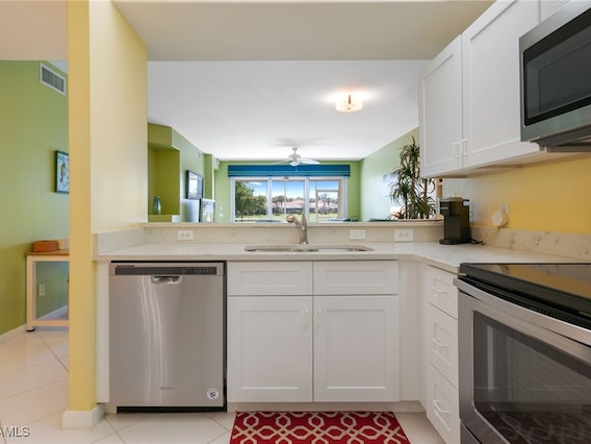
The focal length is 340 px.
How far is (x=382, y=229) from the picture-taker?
234 cm

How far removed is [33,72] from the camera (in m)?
3.18

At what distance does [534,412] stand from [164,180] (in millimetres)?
6078

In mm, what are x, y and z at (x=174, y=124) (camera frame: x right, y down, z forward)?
(-1953, -1565, 5376)

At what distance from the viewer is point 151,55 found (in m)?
2.44

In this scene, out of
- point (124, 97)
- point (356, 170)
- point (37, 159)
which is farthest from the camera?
point (356, 170)

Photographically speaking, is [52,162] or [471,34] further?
[52,162]

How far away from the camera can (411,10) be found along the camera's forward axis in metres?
1.96

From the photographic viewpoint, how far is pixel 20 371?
2302mm

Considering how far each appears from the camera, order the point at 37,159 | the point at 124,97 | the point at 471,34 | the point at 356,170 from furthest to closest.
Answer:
the point at 356,170, the point at 37,159, the point at 124,97, the point at 471,34

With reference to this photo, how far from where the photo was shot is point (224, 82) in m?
3.67

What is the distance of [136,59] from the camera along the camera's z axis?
7.30 feet

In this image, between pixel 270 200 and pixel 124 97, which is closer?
pixel 124 97

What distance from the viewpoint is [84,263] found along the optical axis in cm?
170

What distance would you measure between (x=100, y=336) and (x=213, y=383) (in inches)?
25.1

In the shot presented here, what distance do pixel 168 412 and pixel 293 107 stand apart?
12.7ft

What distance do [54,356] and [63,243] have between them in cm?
134

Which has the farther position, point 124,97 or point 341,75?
point 341,75

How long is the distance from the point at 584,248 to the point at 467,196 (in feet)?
2.95

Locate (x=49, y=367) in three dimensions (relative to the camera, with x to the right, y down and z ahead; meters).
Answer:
(-1.76, 1.04, 2.37)

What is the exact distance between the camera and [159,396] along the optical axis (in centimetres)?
172

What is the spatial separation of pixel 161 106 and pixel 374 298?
4003 millimetres

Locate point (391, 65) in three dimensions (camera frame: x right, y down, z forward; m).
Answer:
(0.92, -1.50, 3.24)
